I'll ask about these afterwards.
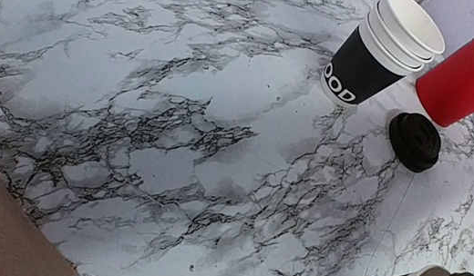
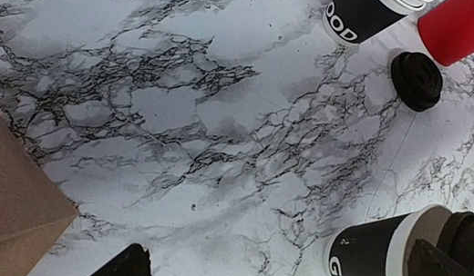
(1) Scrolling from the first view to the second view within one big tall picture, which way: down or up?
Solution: Down
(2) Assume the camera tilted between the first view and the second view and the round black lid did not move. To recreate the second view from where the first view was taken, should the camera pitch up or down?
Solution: Down
